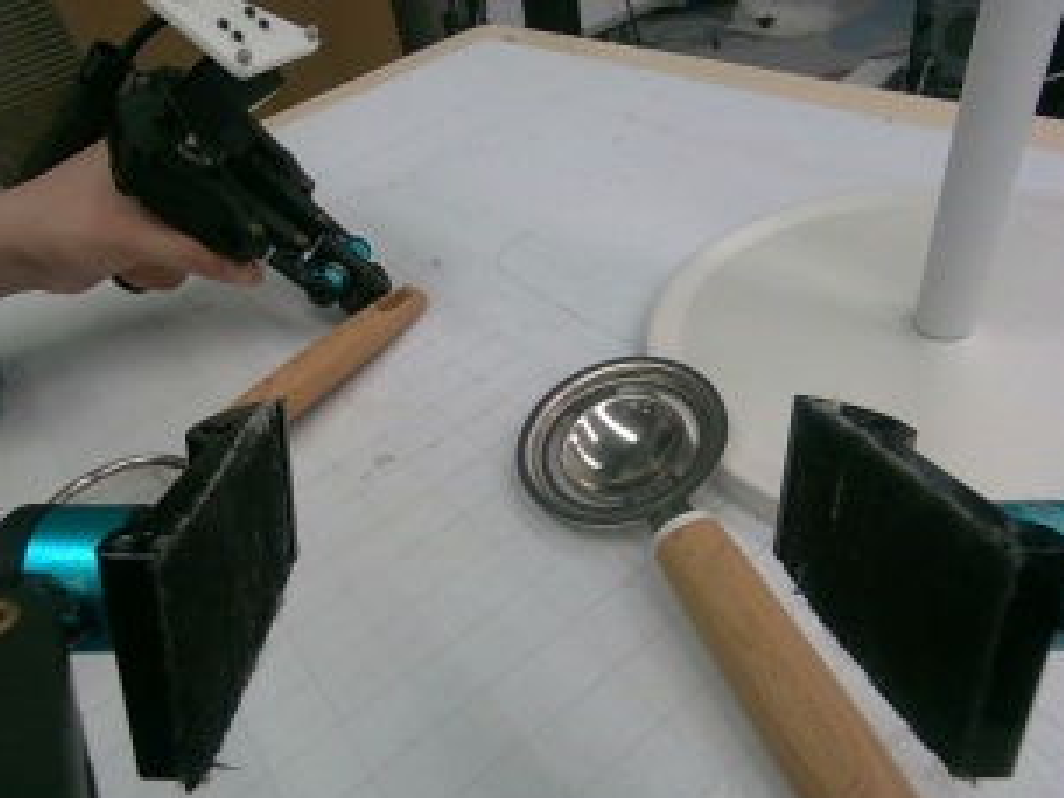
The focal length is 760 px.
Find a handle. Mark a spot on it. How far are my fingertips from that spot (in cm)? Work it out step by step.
Where the fingertips would meet: pixel (519, 463), depth ≈ 11.2 cm
Handle: pixel (859, 796), depth ≈ 16.4 cm
Forward = object depth - fingertip depth = 16.4 - 11.2 = 5.2 cm
Right of the fingertips ≈ 7.8 cm
Down from the fingertips ≈ 7.6 cm
Total distance = √(forward² + right² + down²) = √(5.2² + 7.8² + 7.6²) = 12.1 cm
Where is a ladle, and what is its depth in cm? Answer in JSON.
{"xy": [624, 428], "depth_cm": 26.8}
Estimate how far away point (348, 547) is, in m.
0.271
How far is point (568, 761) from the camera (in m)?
0.199
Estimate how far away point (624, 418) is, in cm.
27.1
